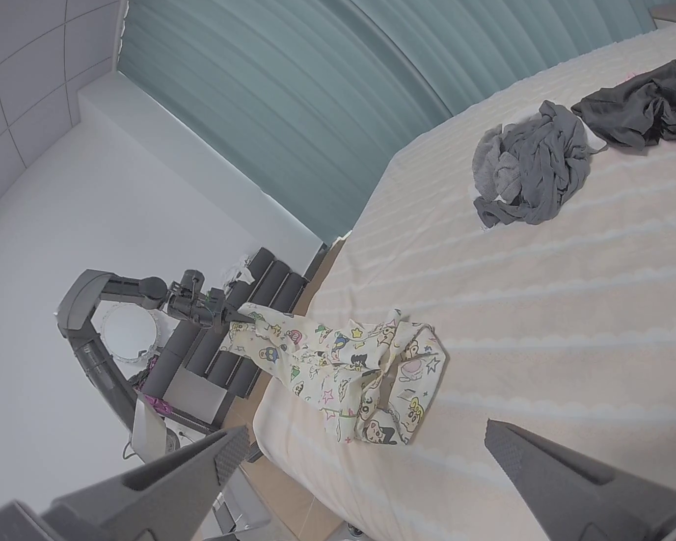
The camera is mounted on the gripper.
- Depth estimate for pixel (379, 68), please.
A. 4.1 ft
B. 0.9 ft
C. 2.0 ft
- A. 4.1 ft
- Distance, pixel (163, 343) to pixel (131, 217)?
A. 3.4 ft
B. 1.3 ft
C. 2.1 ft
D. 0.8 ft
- A. 3.4 ft
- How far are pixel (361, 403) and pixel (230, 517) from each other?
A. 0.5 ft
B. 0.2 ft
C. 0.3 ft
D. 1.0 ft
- D. 1.0 ft
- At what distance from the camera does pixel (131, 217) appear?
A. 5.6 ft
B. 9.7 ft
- A. 5.6 ft
